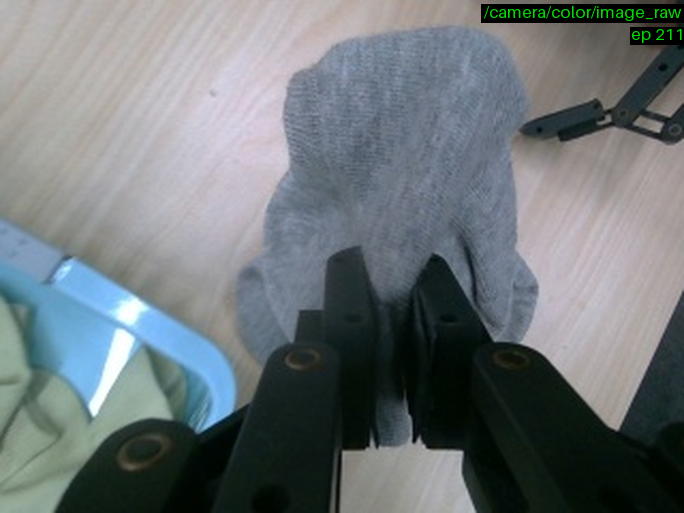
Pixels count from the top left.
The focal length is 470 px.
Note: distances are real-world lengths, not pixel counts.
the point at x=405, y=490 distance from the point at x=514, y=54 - 24.1 centimetres.
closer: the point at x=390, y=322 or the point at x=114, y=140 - The point at x=390, y=322.
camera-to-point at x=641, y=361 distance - 26.4 centimetres.
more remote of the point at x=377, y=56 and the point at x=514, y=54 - The point at x=514, y=54.
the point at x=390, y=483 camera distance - 23.6 centimetres.
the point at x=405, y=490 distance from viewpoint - 23.7 centimetres.
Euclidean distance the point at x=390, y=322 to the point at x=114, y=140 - 18.5 centimetres.
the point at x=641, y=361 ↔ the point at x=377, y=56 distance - 26.2 centimetres.
